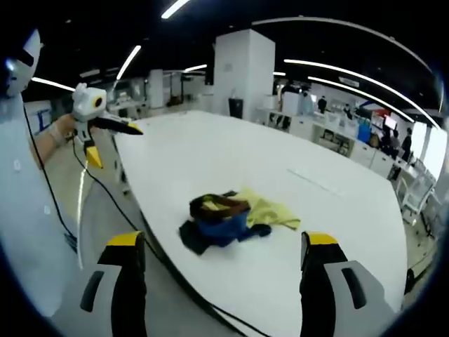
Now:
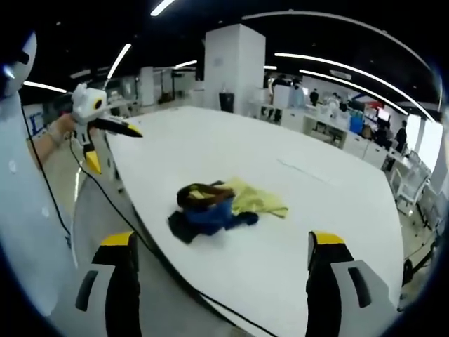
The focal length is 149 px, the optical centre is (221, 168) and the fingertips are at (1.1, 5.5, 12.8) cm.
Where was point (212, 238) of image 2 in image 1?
[224, 249]
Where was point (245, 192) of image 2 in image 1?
[259, 204]
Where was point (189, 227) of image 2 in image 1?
[201, 239]
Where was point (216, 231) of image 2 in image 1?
[228, 243]
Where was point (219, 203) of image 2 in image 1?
[234, 216]
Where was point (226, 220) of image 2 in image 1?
[240, 232]
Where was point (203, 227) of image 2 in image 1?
[216, 239]
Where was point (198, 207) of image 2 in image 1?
[212, 218]
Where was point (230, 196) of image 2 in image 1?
[246, 209]
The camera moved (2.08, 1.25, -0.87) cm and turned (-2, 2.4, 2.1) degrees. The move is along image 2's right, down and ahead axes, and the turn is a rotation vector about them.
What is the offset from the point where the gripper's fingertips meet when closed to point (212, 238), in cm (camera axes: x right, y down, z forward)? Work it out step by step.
Match in image 1: (224, 249)
Lens distortion: too large to triangulate
Estimated depth ~ 31.5 cm
Right of the camera ~ -2.1 cm
Down from the camera ~ 15.9 cm
From the fingertips = (right, down, depth) - fingertips = (-2.1, 15.9, 31.5) - (1.1, 5.5, 12.8) = (-3.2, 10.4, 18.7) cm
Between the fingers? no
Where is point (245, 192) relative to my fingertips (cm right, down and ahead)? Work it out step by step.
Match in image 1: (259, 204)
Lens distortion: small
With the camera's turn undone = (259, 204) rotated by (2, -2.4, -2.1) degrees = (253, 197)
Parallax in x = 253 - 245 = 8 px, too small to triangulate
Estimated depth ~ 36.6 cm
Right of the camera = (x - centre x) * depth / focal length = (245 - 221) * 36.6 / 149 = 5.9 cm
Down from the camera = (y - centre y) * depth / focal length = (192 - 168) * 36.6 / 149 = 5.9 cm
From the fingertips = (right, down, depth) - fingertips = (5.9, 5.9, 36.6) - (1.1, 5.5, 12.8) = (4.8, 0.4, 23.8) cm
Between the fingers? no
